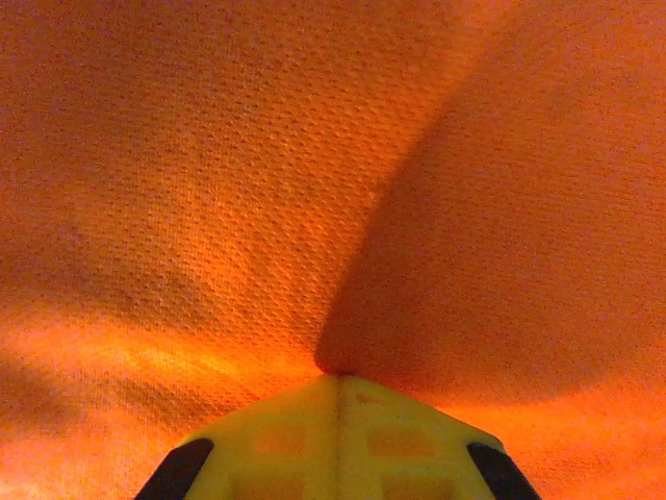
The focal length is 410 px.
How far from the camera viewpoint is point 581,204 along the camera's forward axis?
0.088 m

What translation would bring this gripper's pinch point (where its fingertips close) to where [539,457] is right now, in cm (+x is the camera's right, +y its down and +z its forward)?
(5.3, 2.0, 1.2)

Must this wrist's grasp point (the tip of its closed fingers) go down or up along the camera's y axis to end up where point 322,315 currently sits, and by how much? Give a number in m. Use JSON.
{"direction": "up", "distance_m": 0.020}

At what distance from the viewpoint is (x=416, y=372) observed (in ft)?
0.314

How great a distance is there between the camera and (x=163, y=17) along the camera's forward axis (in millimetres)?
72

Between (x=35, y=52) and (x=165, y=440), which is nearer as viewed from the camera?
(x=35, y=52)

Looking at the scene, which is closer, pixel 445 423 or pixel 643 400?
pixel 445 423

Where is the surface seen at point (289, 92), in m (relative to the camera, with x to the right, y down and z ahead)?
(-0.008, -0.030, 0.078)

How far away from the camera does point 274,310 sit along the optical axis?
0.292 feet

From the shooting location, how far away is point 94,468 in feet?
0.323

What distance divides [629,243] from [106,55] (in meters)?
0.115

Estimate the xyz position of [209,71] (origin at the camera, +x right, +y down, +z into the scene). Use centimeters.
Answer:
(-2.3, -3.3, 7.6)

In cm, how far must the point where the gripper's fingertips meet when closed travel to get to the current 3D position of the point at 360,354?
1.1

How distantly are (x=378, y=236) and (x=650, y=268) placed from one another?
0.213 ft

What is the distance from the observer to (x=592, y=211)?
88 mm

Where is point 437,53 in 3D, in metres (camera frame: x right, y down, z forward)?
(0.020, -0.038, 0.078)

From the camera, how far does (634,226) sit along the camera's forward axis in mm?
90

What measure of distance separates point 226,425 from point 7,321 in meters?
0.057

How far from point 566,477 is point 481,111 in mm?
98

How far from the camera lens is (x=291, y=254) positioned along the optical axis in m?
0.086

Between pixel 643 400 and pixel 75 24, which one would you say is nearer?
pixel 75 24

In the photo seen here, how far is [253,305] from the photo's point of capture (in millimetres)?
88

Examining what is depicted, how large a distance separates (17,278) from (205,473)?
6.1 centimetres

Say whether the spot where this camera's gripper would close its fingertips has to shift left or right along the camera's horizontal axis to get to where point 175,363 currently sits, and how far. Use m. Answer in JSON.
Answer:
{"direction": "left", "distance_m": 0.037}

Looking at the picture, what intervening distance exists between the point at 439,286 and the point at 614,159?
0.046 metres
